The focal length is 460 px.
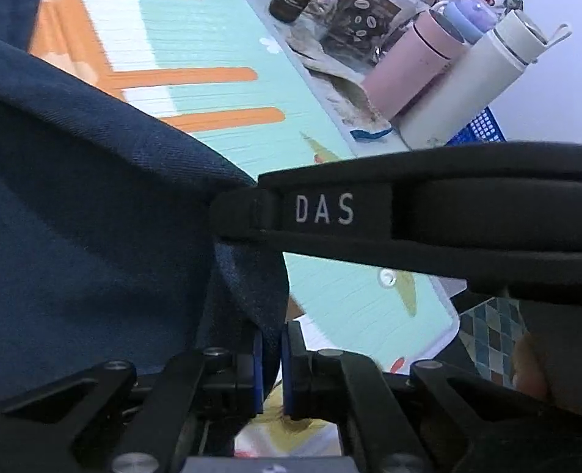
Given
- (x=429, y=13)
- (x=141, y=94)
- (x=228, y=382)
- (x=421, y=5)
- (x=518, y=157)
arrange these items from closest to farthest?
(x=518, y=157) < (x=228, y=382) < (x=141, y=94) < (x=429, y=13) < (x=421, y=5)

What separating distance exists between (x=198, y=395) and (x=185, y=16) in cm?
50.0

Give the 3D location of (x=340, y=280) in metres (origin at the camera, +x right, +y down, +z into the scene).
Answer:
(0.044, 0.040, 0.407)

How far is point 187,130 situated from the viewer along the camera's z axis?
392 mm

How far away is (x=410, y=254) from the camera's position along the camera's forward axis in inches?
2.53

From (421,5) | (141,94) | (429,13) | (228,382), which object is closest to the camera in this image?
(228,382)

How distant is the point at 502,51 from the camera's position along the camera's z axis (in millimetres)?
490

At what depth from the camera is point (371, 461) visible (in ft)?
0.189

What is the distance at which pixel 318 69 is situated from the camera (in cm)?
55.9

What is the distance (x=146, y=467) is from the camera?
55mm

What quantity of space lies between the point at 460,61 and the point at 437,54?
5.2cm

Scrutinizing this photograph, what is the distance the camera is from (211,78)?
44.6 cm

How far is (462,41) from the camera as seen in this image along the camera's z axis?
505 mm

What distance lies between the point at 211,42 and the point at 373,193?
1.547ft

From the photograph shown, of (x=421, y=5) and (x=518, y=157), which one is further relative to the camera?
(x=421, y=5)

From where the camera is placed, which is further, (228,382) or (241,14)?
(241,14)

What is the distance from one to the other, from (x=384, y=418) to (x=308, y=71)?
0.543 m

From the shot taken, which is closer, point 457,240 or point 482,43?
point 457,240

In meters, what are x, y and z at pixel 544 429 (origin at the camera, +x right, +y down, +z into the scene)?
(0.041, 0.032, 0.061)

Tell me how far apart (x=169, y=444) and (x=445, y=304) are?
45.7 cm

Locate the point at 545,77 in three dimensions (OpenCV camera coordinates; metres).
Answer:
(0.706, -0.425, 1.055)

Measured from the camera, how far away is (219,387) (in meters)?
0.090

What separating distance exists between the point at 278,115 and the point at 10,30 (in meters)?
0.286
